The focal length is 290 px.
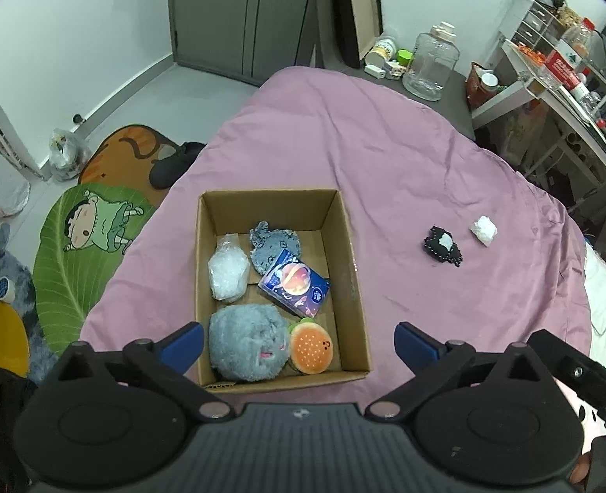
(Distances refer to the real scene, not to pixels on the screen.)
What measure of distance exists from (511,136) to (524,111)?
0.344ft

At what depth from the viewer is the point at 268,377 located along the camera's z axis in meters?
0.251

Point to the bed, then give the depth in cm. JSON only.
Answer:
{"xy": [382, 158], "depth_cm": 47.8}

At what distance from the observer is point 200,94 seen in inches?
46.50

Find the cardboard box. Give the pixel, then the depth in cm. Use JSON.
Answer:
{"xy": [348, 267], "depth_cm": 29.8}

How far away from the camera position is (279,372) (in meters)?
0.304

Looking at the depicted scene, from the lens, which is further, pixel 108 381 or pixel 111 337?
pixel 111 337

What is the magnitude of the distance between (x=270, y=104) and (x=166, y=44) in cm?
121.2

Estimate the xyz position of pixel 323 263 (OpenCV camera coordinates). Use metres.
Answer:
(0.026, 0.022, 0.373)

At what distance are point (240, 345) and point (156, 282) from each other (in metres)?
0.160

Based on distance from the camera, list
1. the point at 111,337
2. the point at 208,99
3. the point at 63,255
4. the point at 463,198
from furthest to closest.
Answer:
1. the point at 208,99
2. the point at 63,255
3. the point at 463,198
4. the point at 111,337

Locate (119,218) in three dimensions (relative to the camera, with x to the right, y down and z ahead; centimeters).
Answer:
(-61.7, -9.8, 83.9)

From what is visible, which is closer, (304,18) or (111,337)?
(111,337)

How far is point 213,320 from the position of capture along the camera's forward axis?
0.265m

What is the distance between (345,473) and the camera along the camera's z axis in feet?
0.133

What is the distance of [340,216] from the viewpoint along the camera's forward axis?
0.316 meters

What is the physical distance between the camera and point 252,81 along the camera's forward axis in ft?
4.064

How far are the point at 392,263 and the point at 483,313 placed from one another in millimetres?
170

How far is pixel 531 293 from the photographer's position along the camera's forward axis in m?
0.409
